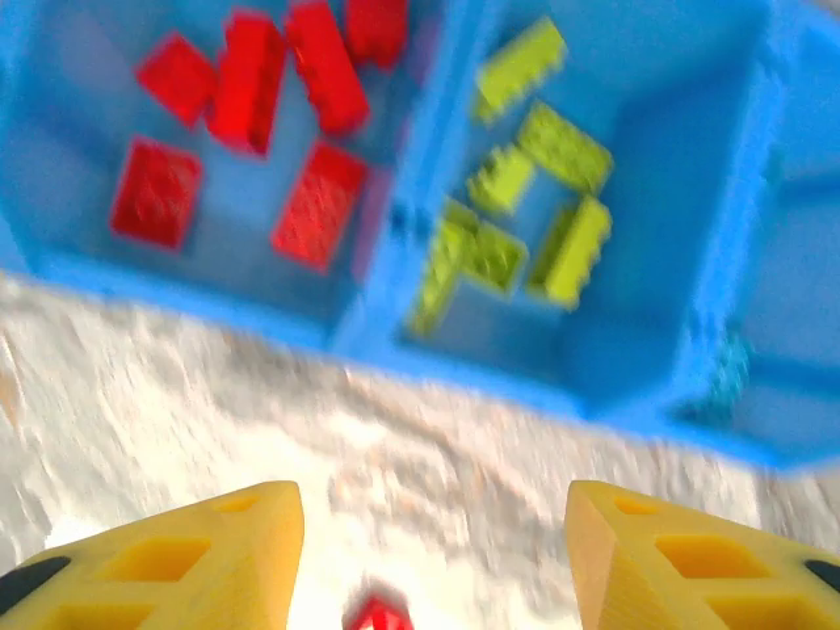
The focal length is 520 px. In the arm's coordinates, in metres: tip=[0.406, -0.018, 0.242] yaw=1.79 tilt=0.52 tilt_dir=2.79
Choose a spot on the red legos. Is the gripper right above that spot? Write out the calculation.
Red legos: pixel (236, 118)
Going straight down, the gripper lands at: (323, 370)
Offset right in the image ≈ -0.046 m
Offset up in the image ≈ 0.133 m
Image right, in the arm's axes = (cos(yaw), sin(yaw)) = (cos(1.79), sin(1.79)) = (-0.217, 0.976)
Image up, in the arm's axes = (-sin(yaw), cos(yaw)) = (-0.976, -0.217)
Move = offset right · image right + offset up · image up = -0.046 · (-0.217, 0.976) + 0.133 · (-0.976, -0.217) = (-0.120, -0.074) m
New position = tip + move = (0.406, -0.018) + (-0.120, -0.074) = (0.286, -0.092) m
Length of the move = √((-0.120)² + (-0.074)²) = 0.141 m
Lined up (within 0.02 m)? 0.141 ≥ 0.02, so no
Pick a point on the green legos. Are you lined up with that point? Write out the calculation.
Green legos: pixel (507, 180)
Going straight down, the gripper lands at: (323, 370)
Offset right in the image ≈ 0.101 m
Offset up in the image ≈ 0.111 m
Image right, in the arm's axes = (cos(yaw), sin(yaw)) = (cos(1.79), sin(1.79)) = (-0.217, 0.976)
Image up, in the arm's axes = (-sin(yaw), cos(yaw)) = (-0.976, -0.217)
Move = offset right · image right + offset up · image up = 0.101 · (-0.217, 0.976) + 0.111 · (-0.976, -0.217) = (-0.130, 0.074) m
New position = tip + move = (0.406, -0.018) + (-0.130, 0.074) = (0.276, 0.056) m
Length of the move = √((-0.130)² + 0.074²) = 0.150 m
Lined up (within 0.02 m)? 0.150 ≥ 0.02, so no
